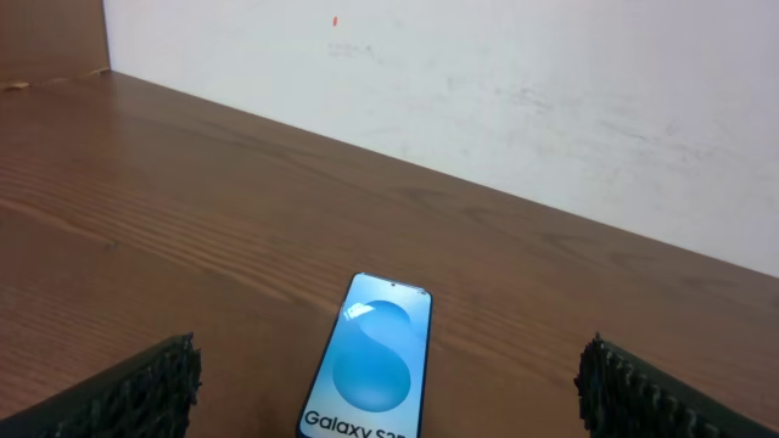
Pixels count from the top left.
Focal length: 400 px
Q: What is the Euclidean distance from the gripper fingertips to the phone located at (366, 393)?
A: Roughly 0.186 m
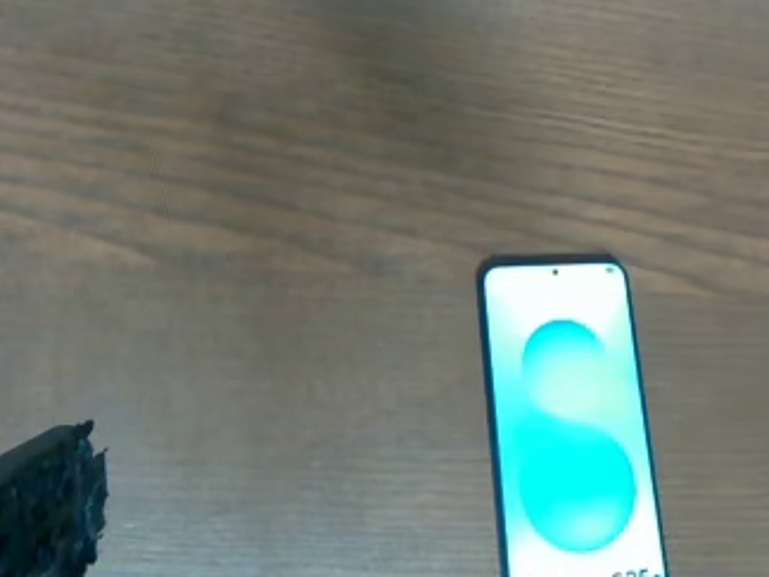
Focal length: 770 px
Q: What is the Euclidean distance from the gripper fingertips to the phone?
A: Roughly 0.271 m
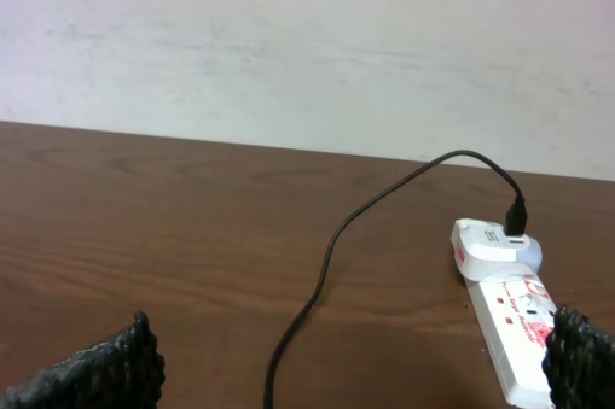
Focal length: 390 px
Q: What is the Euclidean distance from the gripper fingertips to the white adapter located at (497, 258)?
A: Roughly 0.269 m
